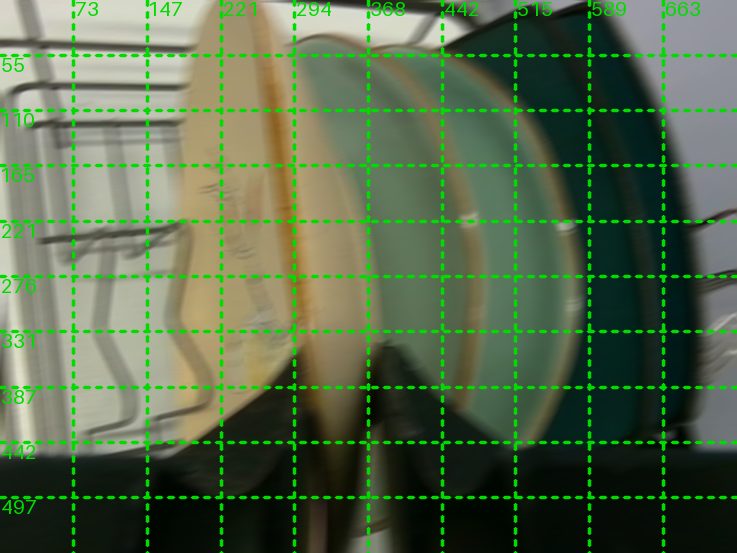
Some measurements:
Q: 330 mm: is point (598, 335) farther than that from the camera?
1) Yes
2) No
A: 2
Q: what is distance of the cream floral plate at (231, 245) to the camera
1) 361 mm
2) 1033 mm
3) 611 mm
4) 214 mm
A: 4
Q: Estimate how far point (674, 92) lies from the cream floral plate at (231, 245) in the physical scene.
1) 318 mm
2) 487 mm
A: 1
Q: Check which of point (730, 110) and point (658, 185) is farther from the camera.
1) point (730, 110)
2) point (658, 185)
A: 1
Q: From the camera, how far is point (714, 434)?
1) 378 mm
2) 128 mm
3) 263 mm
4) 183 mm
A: 1
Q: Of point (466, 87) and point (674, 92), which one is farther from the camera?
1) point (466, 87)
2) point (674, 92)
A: 2
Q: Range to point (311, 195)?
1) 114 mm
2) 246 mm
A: 1
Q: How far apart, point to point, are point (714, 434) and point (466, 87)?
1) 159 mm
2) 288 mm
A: 2
